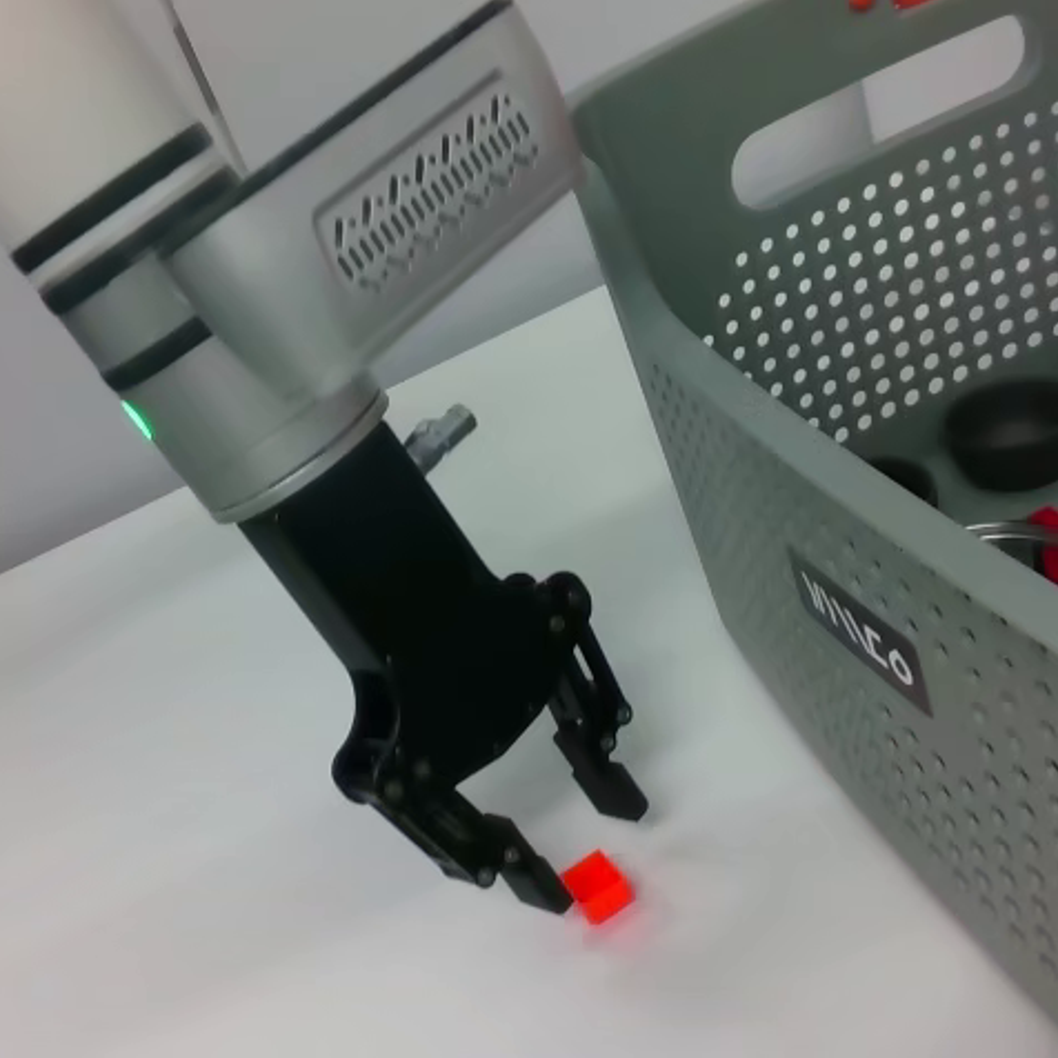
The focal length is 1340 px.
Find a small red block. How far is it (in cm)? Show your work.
Position in the image: (596, 887)
Edges: (581, 861), (618, 916)
Span in pixels = √((618 - 581)² + (916 - 861)²) = 66 px
True span ≈ 1.9 cm
Distance from the camera = focal length · true span / span in pixels = 1340 · 1.9 / 66 = 38.6 cm
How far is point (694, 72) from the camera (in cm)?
41.9
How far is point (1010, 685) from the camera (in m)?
0.252
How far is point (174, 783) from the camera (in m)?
0.533
